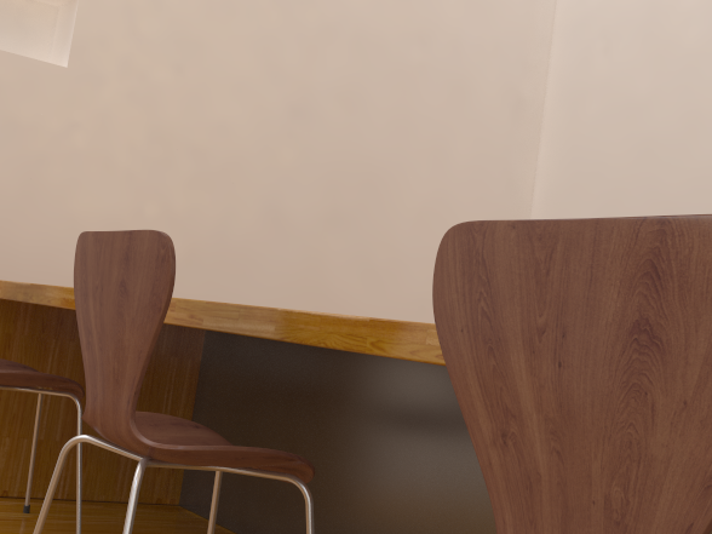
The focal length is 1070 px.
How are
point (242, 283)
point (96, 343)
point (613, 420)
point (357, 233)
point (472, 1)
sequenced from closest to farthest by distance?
point (613, 420)
point (96, 343)
point (242, 283)
point (357, 233)
point (472, 1)

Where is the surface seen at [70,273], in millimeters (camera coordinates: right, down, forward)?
(-990, 21, 3692)

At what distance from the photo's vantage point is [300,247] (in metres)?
4.22

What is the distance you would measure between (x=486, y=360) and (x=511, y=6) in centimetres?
414

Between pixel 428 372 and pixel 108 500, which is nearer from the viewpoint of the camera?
pixel 428 372

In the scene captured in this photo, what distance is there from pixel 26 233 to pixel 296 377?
1235 mm

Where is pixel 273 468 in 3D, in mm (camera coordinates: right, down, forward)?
(-136, 328, 1770)

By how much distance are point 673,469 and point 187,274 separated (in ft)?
10.8

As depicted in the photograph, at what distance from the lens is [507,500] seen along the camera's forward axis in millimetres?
906

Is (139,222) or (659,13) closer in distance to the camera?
(139,222)

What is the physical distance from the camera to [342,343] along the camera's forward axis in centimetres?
149

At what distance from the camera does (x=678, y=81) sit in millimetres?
4333

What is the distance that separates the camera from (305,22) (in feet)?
13.8

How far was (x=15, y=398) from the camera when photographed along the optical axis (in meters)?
3.08

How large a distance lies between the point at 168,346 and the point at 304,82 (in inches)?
53.7

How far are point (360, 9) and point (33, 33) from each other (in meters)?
1.32

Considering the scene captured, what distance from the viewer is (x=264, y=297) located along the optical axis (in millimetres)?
4131

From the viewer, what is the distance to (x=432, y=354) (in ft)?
4.35

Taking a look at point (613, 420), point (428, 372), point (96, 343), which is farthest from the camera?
point (428, 372)

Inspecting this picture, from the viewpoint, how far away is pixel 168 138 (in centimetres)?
389

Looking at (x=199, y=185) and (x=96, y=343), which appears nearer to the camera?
(x=96, y=343)

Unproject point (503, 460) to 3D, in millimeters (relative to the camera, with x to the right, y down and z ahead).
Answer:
(122, 161, 910)

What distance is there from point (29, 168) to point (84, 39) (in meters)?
0.50
